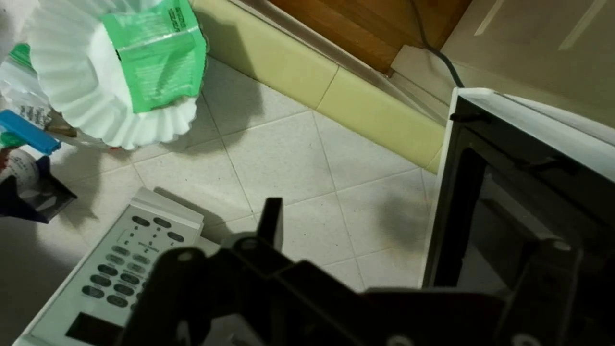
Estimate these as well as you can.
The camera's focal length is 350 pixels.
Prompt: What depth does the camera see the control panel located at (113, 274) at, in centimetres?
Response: 28.9 cm

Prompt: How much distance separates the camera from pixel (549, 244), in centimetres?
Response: 11.7 cm

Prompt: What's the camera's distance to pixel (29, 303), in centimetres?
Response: 49.3 cm

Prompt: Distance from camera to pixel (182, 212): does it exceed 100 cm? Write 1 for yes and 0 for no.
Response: 0

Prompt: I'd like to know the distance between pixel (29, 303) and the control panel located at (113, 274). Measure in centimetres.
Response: 32.3 cm

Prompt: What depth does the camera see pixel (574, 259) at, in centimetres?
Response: 10.8 cm

